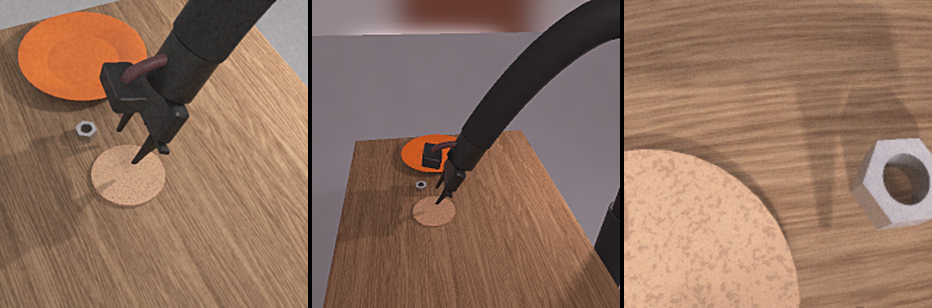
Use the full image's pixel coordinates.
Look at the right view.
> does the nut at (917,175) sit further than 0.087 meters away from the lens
Yes.
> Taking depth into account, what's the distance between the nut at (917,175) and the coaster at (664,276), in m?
approx 0.087 meters
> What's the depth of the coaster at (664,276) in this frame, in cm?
11.0 centimeters or so.
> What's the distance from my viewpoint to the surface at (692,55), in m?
Somewhere near 0.140 meters.
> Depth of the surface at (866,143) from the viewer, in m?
About 0.135 meters.
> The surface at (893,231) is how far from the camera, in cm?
The depth is 12.6 centimeters.
